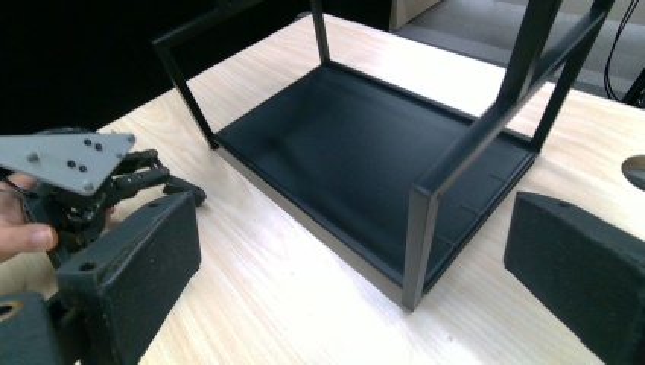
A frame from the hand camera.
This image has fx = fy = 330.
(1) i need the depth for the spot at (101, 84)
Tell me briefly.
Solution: Its depth is about 1155 millimetres.
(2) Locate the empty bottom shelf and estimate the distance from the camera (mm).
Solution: (358, 152), 332 millimetres
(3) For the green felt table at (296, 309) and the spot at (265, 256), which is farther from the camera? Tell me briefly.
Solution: I can't see the green felt table here.
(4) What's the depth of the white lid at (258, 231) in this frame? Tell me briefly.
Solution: I can't spot any white lid.
